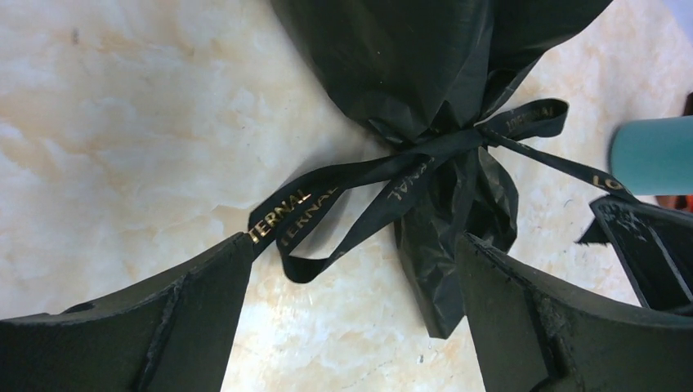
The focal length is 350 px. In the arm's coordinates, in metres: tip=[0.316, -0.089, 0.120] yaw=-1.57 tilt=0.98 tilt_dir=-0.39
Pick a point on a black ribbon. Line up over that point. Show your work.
Black ribbon: at (284, 218)
Where the gripper would land: (282, 225)
Offset right in the picture: about 0.003 m
Offset up in the picture: about 0.004 m
Picture right, in the arm's axes = (cos(yaw), sin(yaw)) = (cos(-1.57), sin(-1.57)) = (0.001, -1.000)
Picture up, in the arm's axes = (-sin(yaw), cos(yaw)) = (1.000, 0.001)
Move = offset right * picture right + offset up * picture up = 0.003 * (0.001, -1.000) + 0.004 * (1.000, 0.001) = (0.004, -0.003) m
New position = tip + move = (0.316, -0.089) + (0.004, -0.003) = (0.320, -0.092) m
Length of the move = sqrt(0.004^2 + (-0.003)^2) = 0.005 m
Lined up before moving (within 0.02 m)? 0.005 < 0.02, so yes
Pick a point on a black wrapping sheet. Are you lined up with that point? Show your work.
Black wrapping sheet: at (419, 63)
Where the gripper would land: (282, 225)
Offset right in the picture: about 0.047 m
Offset up in the picture: about 0.088 m
Picture right, in the arm's axes = (cos(yaw), sin(yaw)) = (cos(-1.57), sin(-1.57)) = (0.001, -1.000)
Picture up, in the arm's axes = (-sin(yaw), cos(yaw)) = (1.000, 0.001)
Move = offset right * picture right + offset up * picture up = 0.047 * (0.001, -1.000) + 0.088 * (1.000, 0.001) = (0.088, -0.047) m
New position = tip + move = (0.316, -0.089) + (0.088, -0.047) = (0.404, -0.136) m
Length of the move = sqrt(0.088^2 + (-0.047)^2) = 0.100 m
Lined up (within 0.02 m)? 0.100 >= 0.02, so no
